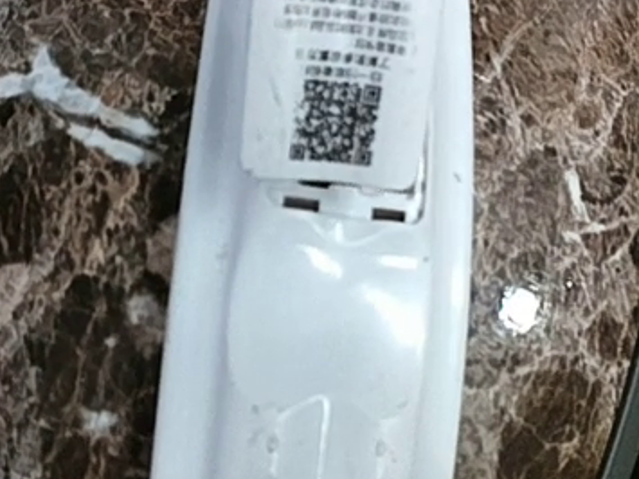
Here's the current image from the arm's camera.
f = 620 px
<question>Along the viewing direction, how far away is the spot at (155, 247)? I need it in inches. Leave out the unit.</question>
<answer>4.2</answer>
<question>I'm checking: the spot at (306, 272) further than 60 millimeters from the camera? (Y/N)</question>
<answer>Y</answer>
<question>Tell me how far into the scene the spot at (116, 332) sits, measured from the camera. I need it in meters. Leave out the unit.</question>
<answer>0.102</answer>
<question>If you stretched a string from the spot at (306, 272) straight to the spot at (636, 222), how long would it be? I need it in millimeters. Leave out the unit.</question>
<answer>85</answer>
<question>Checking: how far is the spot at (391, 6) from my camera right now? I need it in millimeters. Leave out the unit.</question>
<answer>70</answer>
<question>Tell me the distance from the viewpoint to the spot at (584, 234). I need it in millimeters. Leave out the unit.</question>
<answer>125</answer>
